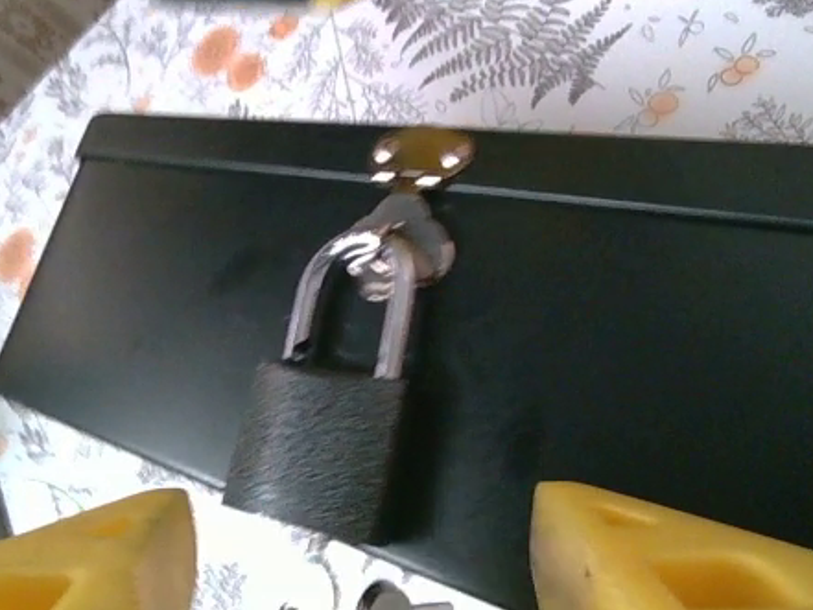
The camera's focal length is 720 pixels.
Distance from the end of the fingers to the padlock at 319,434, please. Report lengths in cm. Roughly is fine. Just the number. 4
